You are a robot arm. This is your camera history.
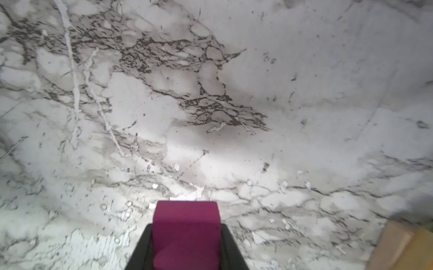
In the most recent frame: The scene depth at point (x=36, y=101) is 12.7 centimeters.
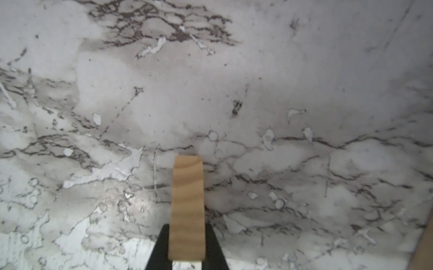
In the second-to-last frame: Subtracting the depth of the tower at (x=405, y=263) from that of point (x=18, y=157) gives -2.4 centimeters.
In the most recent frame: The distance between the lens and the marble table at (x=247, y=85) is 9.1 centimeters.
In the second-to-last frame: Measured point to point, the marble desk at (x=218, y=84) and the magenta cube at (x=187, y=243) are 10.0 centimeters apart.
